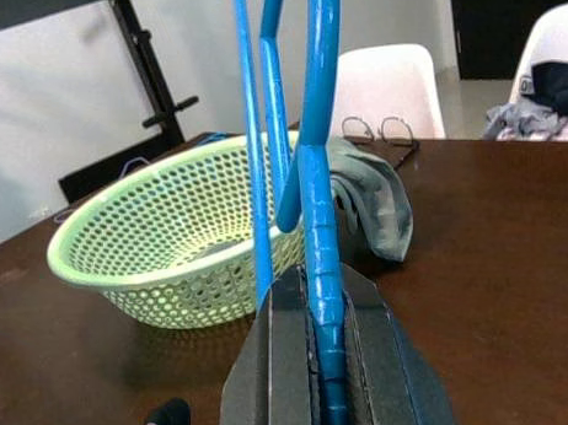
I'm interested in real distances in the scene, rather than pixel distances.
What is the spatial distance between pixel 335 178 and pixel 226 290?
0.127 metres

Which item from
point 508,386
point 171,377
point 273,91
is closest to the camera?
point 273,91

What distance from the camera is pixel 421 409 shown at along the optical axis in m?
0.070

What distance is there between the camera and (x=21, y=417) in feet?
1.327

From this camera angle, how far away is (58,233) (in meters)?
0.503

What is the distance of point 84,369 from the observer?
0.439 meters

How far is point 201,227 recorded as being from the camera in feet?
1.983

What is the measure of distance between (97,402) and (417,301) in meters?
0.269

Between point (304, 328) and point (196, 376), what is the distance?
13.26 inches

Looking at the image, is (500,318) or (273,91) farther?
(500,318)

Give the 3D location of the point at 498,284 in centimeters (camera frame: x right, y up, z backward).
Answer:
(17.0, -5.7, -39.7)

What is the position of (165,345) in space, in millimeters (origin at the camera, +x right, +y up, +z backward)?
(-104, -116, -436)

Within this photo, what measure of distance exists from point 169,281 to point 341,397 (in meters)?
0.292

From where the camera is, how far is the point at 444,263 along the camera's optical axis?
1.434 feet

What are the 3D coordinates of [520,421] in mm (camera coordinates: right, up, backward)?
(137, -122, -291)

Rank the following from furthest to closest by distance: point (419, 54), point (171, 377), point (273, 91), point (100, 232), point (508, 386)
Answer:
point (419, 54)
point (100, 232)
point (171, 377)
point (508, 386)
point (273, 91)

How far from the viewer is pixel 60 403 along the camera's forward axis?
1.333 ft

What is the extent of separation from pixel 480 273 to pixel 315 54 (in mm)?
368

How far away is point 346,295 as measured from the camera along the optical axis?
0.091 m

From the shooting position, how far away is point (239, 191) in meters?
0.605

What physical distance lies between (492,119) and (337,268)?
943 mm

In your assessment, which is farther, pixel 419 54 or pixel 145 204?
pixel 419 54

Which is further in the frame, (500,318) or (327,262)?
(500,318)
